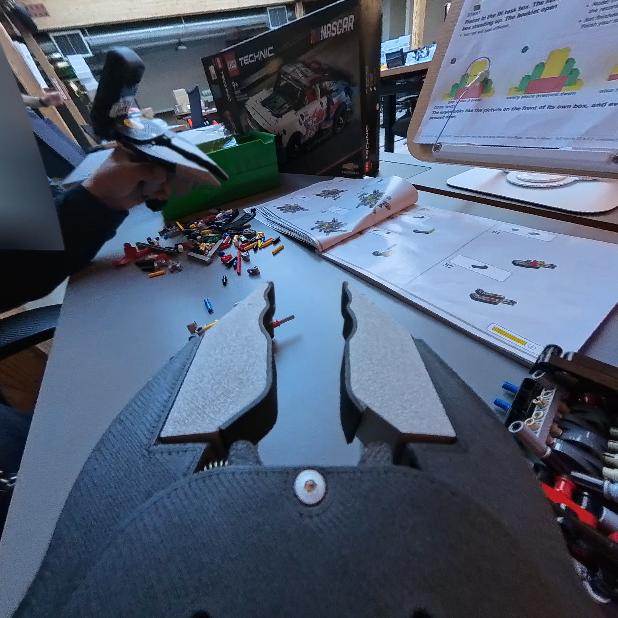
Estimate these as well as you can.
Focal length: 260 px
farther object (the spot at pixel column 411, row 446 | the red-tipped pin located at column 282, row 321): red-tipped pin located at column 282, row 321
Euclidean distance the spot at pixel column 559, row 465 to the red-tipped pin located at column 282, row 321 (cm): 19.8
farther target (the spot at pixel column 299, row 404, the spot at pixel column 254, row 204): spot at pixel column 254, row 204
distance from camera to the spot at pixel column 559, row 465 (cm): 11.8
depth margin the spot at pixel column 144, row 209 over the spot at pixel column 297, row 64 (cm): 14.3
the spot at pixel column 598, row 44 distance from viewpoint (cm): 26.4
